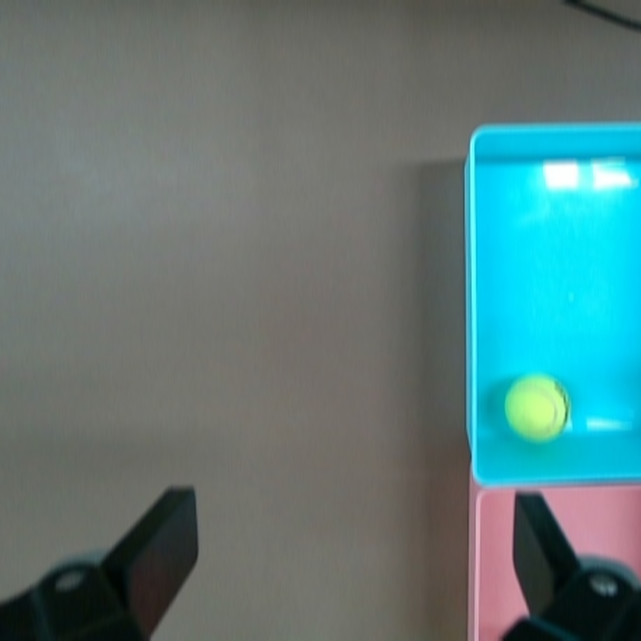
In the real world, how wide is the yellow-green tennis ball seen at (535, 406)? 6.5 cm.
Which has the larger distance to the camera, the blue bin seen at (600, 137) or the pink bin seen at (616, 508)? The pink bin.
